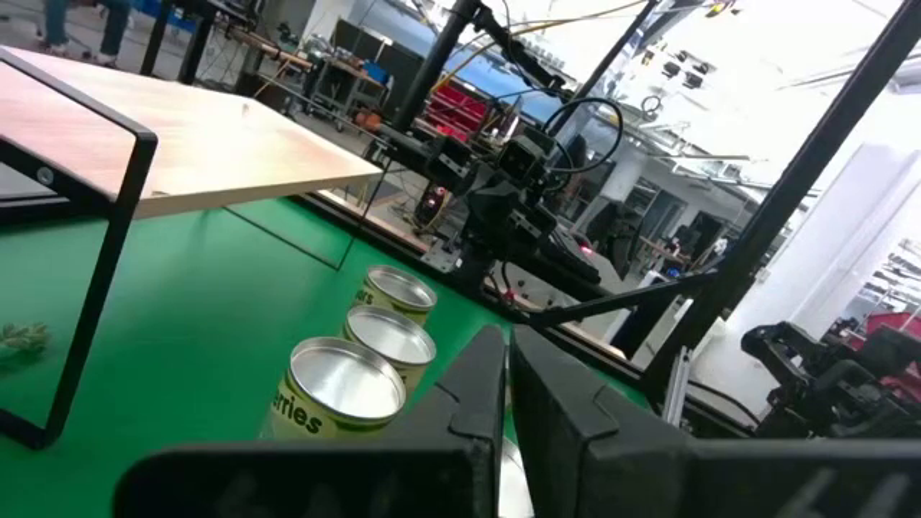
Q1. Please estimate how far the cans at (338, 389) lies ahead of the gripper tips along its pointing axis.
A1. 4.1in in the pointing direction.

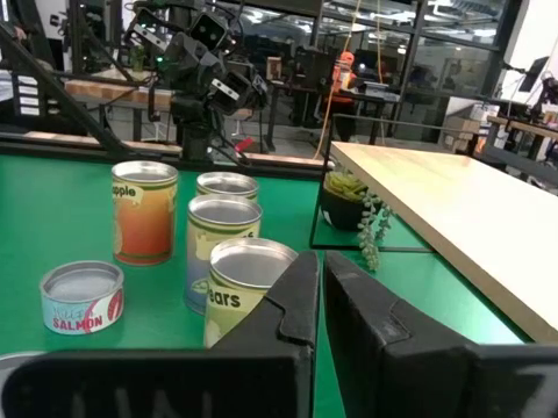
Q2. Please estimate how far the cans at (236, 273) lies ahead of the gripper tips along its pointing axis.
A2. 5.4in in the pointing direction.

